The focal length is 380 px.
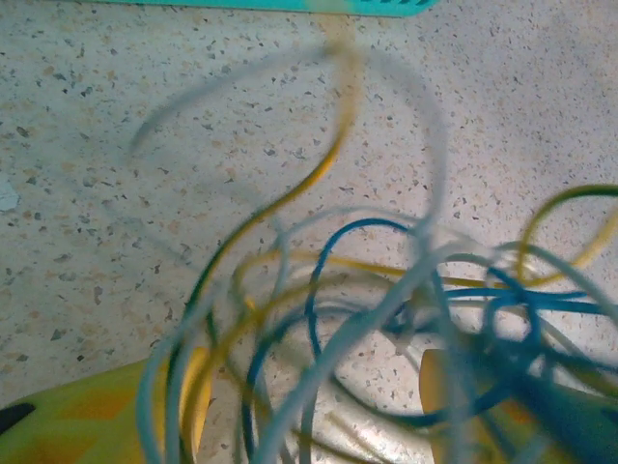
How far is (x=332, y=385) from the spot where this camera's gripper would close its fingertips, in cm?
4.2

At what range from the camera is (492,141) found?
20.0 cm

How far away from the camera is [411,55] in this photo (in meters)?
0.188

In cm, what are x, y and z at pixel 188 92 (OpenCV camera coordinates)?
(-4.2, -4.9, 13.2)

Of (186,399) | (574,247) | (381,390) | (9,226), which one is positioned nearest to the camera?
(186,399)

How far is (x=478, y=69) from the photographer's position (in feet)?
0.688

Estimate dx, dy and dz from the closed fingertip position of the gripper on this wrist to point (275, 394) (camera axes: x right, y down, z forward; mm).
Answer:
(-12, 18, 28)

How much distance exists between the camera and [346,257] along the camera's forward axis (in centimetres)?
14.4

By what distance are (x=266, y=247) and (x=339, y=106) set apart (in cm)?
7.1

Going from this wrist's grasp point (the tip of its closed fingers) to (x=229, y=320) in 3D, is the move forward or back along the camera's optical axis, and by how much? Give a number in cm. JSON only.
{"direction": "forward", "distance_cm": 2.7}

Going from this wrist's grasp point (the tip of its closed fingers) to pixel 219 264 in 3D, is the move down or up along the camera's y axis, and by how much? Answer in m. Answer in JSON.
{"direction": "up", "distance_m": 0.023}

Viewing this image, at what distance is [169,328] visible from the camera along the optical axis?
11.2cm

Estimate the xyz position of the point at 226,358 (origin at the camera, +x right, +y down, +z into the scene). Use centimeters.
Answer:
(-2.6, 3.9, 11.7)

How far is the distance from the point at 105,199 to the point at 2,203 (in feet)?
0.082

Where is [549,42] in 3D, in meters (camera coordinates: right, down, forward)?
(0.164, -0.128, 0.252)

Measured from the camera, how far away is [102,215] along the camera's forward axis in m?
0.111

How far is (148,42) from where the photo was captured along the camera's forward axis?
130mm

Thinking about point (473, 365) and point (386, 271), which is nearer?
point (473, 365)

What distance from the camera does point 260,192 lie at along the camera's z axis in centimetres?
13.5

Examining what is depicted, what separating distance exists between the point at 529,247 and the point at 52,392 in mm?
205

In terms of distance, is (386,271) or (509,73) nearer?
(386,271)

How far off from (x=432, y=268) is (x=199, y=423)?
4.39 inches

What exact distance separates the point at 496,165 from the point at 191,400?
18.4 centimetres

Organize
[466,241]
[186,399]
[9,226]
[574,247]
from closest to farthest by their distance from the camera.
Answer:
[186,399] → [9,226] → [466,241] → [574,247]

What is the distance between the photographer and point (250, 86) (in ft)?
0.471

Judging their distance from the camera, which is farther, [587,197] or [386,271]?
[587,197]

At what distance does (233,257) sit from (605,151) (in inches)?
10.46
